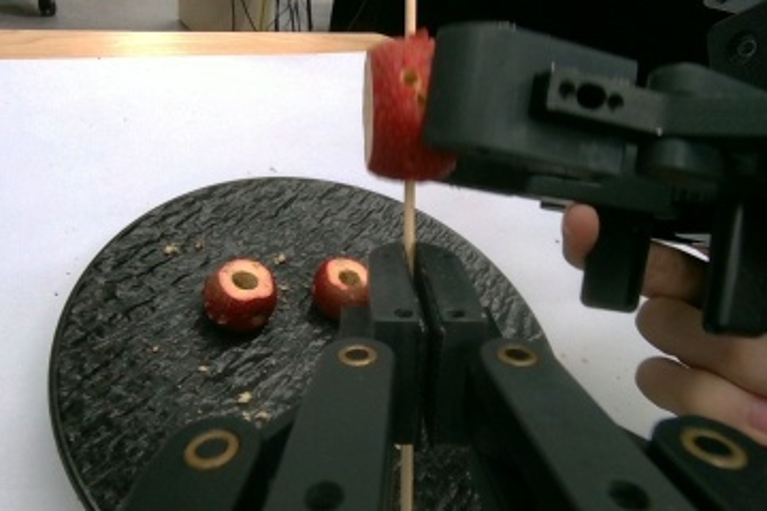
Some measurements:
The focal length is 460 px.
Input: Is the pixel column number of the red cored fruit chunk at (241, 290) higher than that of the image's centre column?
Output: No.
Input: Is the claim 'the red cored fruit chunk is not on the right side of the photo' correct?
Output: Yes.
